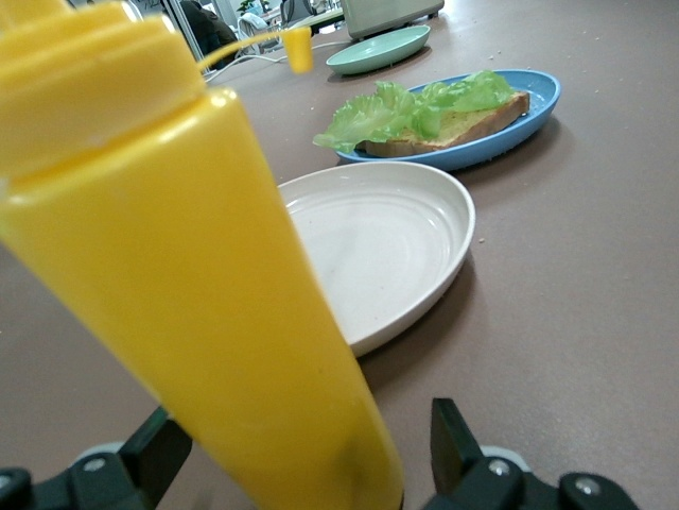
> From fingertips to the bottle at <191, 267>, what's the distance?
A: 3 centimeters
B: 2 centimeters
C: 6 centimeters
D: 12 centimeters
D
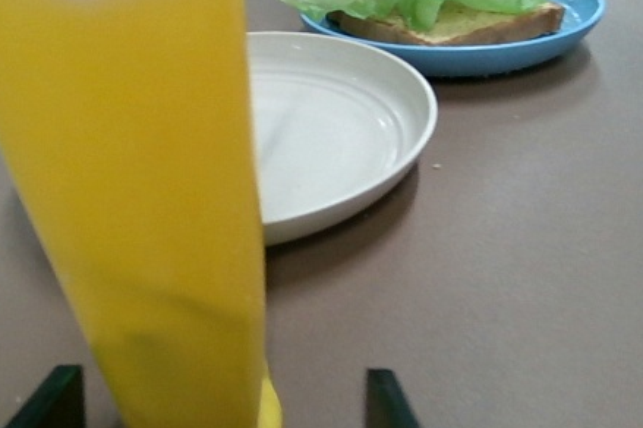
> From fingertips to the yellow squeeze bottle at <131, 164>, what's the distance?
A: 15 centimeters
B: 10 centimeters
B
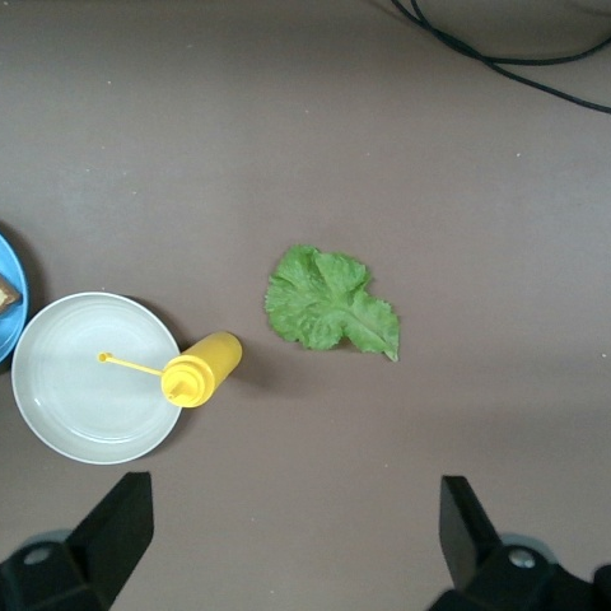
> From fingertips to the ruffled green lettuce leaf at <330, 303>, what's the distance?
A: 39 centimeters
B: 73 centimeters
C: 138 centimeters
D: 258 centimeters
A
